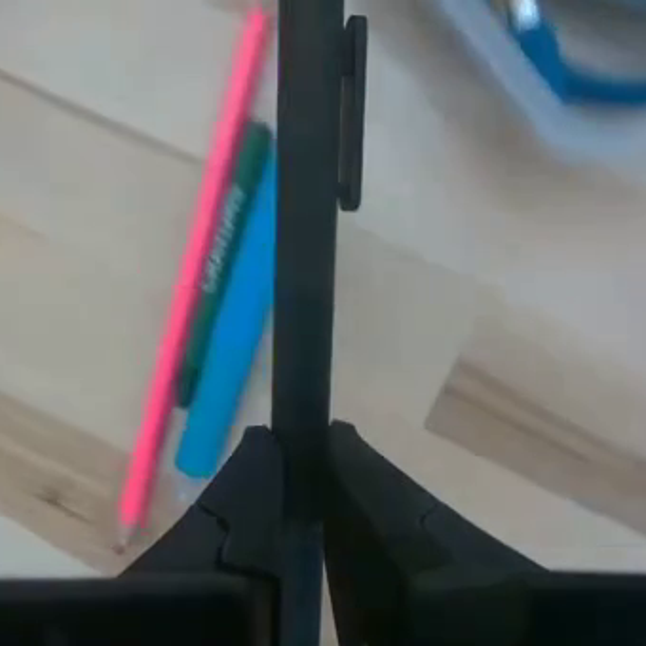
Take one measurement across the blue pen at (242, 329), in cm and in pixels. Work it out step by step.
Actual size ≈ 1.4 cm
Endpoints: (215, 321), (260, 335)
Size in pixels = √((260 - 215)² + (335 - 321)²) = 47 px
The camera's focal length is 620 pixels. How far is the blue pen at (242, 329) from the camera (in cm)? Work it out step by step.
Distance from the camera = focal length × actual size / size in pixels = 620 × 1.4 / 47 = 18.5 cm
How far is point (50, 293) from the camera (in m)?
0.201
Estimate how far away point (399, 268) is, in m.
0.180
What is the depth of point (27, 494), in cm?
20.4
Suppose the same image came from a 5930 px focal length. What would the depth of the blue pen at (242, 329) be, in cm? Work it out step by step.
Distance from the camera = focal length × actual size / size in pixels = 5930 × 1.4 / 47 = 176.6 cm
